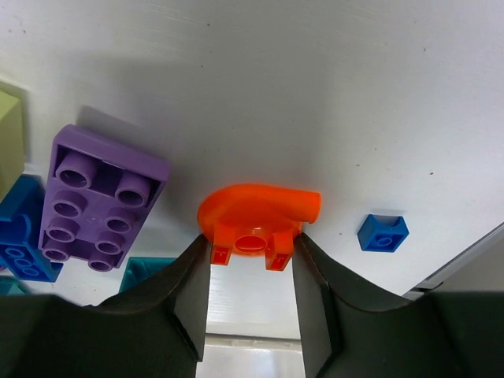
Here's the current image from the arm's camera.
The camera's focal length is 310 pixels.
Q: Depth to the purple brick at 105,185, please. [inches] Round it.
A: 4
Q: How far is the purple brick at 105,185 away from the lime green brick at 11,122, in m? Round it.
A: 0.03
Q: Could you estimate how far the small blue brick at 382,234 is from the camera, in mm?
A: 134
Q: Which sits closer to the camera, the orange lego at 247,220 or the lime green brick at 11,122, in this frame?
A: lime green brick
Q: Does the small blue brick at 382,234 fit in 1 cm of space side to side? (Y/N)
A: N
